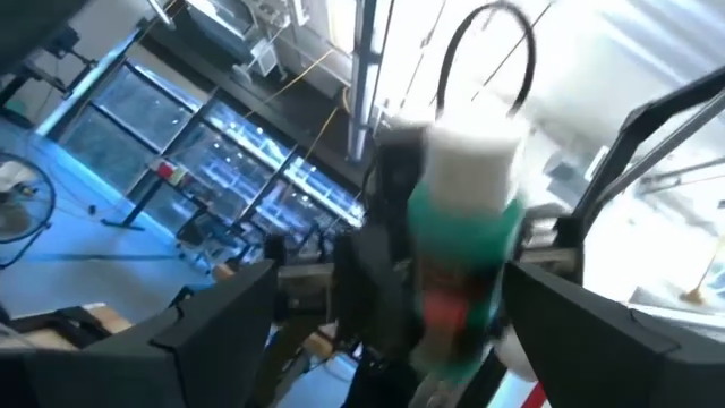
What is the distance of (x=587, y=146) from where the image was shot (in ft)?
9.638

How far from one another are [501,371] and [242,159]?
4.603 m

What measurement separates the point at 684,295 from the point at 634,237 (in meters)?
1.051

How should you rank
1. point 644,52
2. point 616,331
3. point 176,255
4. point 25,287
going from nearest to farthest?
point 616,331, point 644,52, point 25,287, point 176,255

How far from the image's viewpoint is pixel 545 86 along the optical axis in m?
2.762

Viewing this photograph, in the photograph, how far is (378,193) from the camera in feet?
0.700

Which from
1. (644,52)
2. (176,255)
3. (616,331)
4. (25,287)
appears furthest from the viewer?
(176,255)

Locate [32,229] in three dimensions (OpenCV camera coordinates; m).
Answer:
(-2.091, 0.137, 2.283)

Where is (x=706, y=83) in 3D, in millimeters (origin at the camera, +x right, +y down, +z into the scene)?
(581, -211, 618)

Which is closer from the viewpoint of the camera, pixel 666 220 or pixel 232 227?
pixel 666 220

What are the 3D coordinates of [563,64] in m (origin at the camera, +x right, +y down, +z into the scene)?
(1.354, -0.978, 2.479)

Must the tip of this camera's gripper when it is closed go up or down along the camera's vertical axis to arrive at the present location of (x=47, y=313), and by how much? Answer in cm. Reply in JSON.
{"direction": "down", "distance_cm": 17.5}

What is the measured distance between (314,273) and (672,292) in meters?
3.955

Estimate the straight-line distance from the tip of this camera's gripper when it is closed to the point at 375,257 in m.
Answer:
0.078

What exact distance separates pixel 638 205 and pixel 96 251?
4.539 metres

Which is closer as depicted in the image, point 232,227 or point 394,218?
point 394,218

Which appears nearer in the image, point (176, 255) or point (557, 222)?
point (557, 222)

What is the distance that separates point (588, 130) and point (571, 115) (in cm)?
19.3

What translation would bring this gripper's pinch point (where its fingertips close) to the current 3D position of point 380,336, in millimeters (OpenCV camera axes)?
(-3, 38, 54)

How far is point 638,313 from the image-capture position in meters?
0.073

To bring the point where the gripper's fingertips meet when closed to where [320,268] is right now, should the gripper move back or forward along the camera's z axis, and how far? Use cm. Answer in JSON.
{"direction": "forward", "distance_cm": 10.6}

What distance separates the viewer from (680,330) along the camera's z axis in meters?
0.067

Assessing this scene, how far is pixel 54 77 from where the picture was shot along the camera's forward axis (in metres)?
3.605

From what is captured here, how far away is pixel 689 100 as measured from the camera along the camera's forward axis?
2.142 ft

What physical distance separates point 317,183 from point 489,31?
285.4 cm

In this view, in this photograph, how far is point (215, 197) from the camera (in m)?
4.621

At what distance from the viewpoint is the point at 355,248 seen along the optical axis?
190 mm
